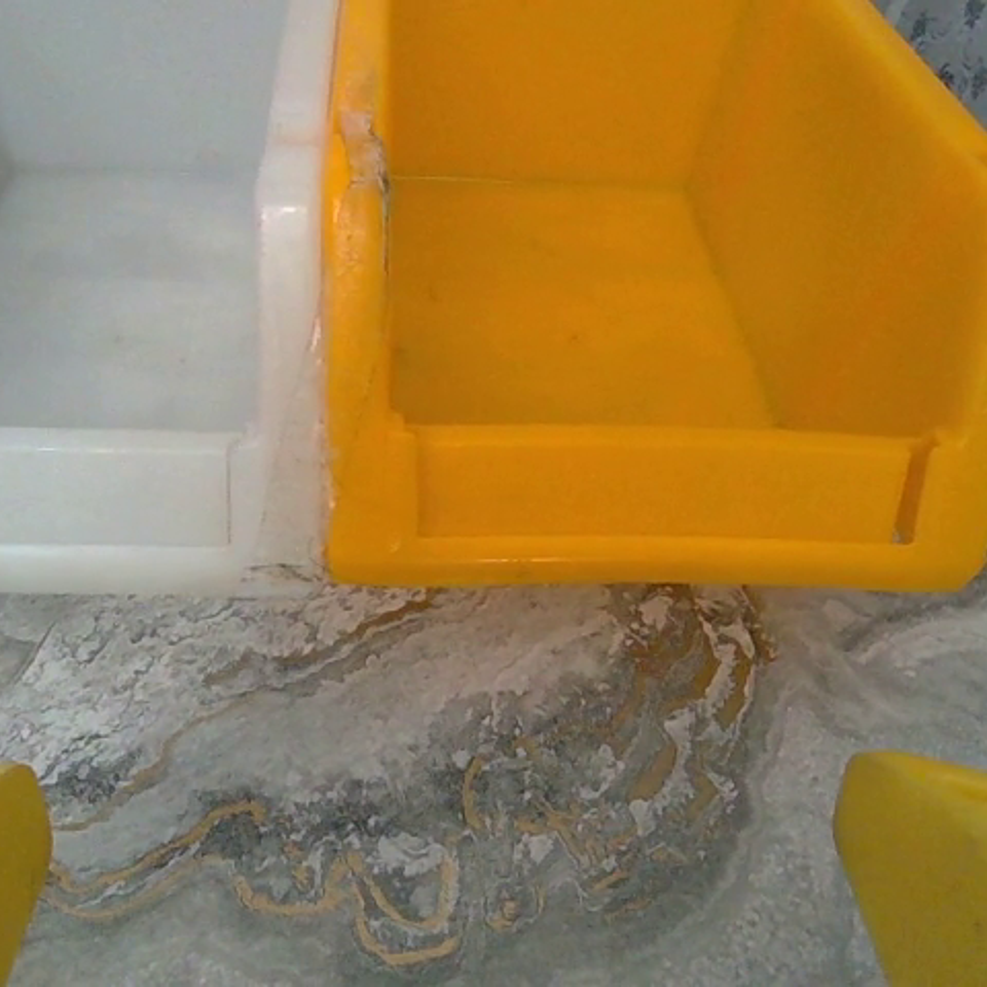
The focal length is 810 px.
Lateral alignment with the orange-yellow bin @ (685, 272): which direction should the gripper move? right
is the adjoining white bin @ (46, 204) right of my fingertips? no
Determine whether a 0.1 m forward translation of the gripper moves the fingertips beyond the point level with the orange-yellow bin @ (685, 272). no
